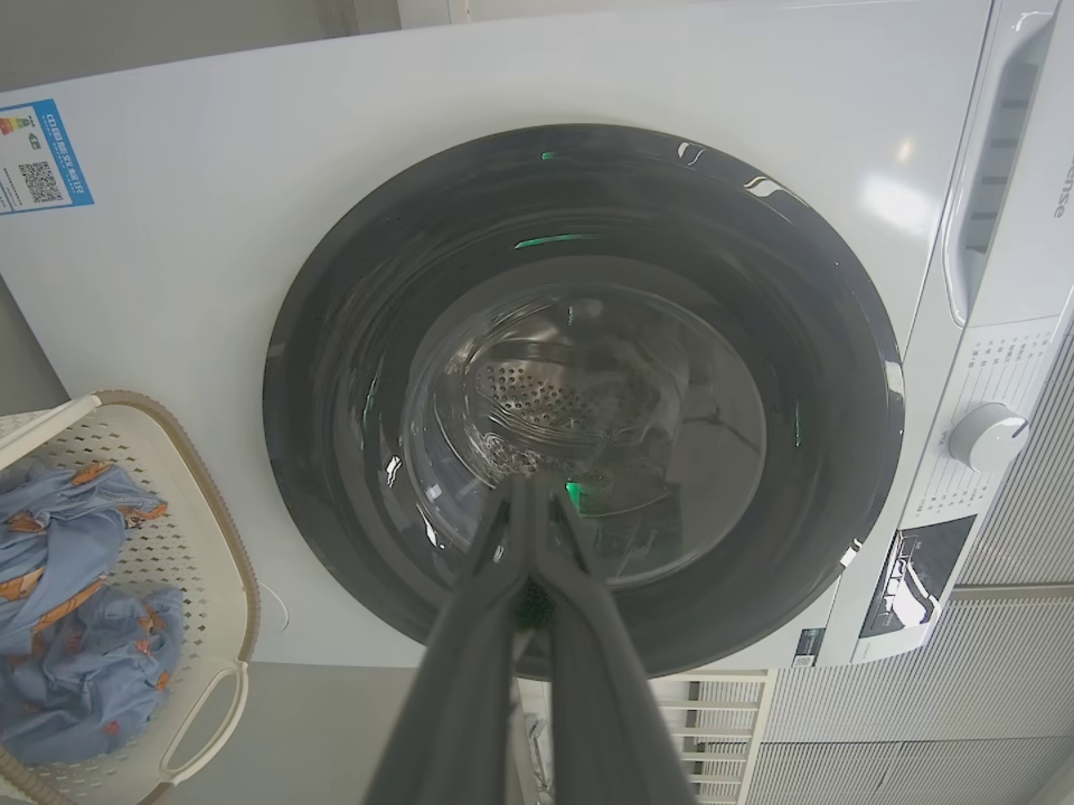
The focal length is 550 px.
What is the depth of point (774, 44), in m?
0.303
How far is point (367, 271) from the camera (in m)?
0.346
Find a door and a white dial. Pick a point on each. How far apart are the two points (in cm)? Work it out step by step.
Door: at (836, 447), depth ≈ 39.2 cm
White dial: at (988, 435), depth ≈ 40.1 cm
Offset across the image ≈ 12.2 cm
Depth offset = 40.1 - 39.2 = 0.9 cm
Straight-line distance = √(offset across the image² + depth offset²) = √(12.2² + 0.9²) = 12.2 cm
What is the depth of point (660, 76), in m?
0.314
